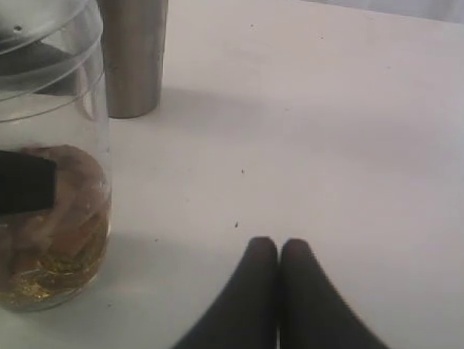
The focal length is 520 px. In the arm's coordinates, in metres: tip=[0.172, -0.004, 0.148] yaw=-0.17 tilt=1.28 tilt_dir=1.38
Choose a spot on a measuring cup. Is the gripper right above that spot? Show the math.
Measuring cup: at (132, 43)
Where the gripper would land: below the picture
Error right in the picture ~ -0.101 m
Error up in the picture ~ 0.291 m
Picture right, in the arm's axes = (cos(yaw), sin(yaw)) = (cos(-0.17), sin(-0.17)) = (0.986, -0.169)
Picture up, in the arm's axes = (-sin(yaw), cos(yaw)) = (0.169, 0.986)
Move = error right * picture right + error up * picture up = -0.101 * (0.986, -0.169) + 0.291 * (0.169, 0.986) = (-0.050, 0.304) m
New position = tip + move = (0.172, -0.004) + (-0.050, 0.304) = (0.122, 0.300) m
Distance to move = sqrt((-0.050)**2 + 0.304**2) = 0.308 m
Lined up (within 0.02 m)? 0.308 >= 0.02, so no
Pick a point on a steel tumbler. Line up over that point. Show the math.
Steel tumbler: at (133, 22)
Where the gripper would land: below the picture
Error right in the picture ~ -0.098 m
Error up in the picture ~ 0.288 m
Picture right, in the arm's axes = (cos(yaw), sin(yaw)) = (cos(-0.17), sin(-0.17)) = (0.986, -0.169)
Picture up, in the arm's axes = (-sin(yaw), cos(yaw)) = (0.169, 0.986)
Move = error right * picture right + error up * picture up = -0.098 * (0.986, -0.169) + 0.288 * (0.169, 0.986) = (-0.048, 0.301) m
New position = tip + move = (0.172, -0.004) + (-0.048, 0.301) = (0.124, 0.297) m
Distance to move = sqrt((-0.048)**2 + 0.301**2) = 0.305 m
Lined up before moving (within 0.02 m)? 0.305 >= 0.02, so no
